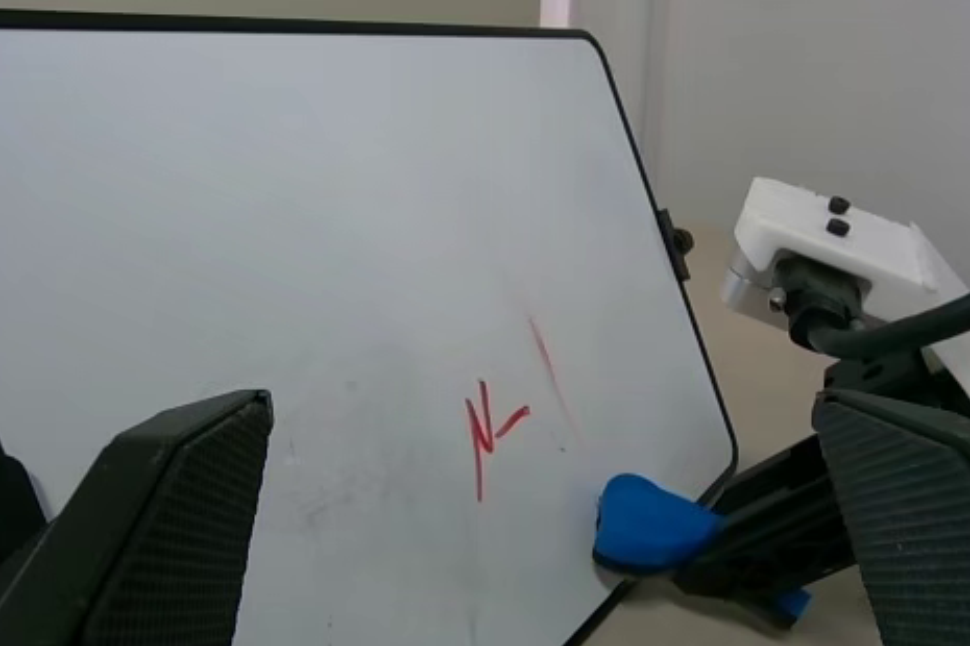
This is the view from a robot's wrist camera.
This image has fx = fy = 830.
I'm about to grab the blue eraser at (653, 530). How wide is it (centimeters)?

~3.3 cm

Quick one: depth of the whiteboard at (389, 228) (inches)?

~9.6 in

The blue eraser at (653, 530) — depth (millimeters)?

~264 mm

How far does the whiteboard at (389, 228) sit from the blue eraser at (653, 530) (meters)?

~0.127 m

